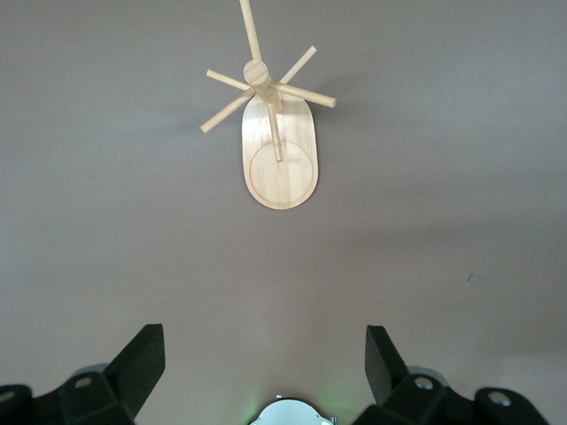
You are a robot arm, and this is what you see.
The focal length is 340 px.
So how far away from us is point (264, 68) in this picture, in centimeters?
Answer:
About 34.7 cm.
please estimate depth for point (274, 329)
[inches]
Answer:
Approximately 28.0 in.
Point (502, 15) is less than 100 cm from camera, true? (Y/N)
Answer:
Y.
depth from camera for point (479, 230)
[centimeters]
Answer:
Roughly 65.5 cm from the viewpoint.
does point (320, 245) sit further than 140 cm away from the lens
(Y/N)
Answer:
N.
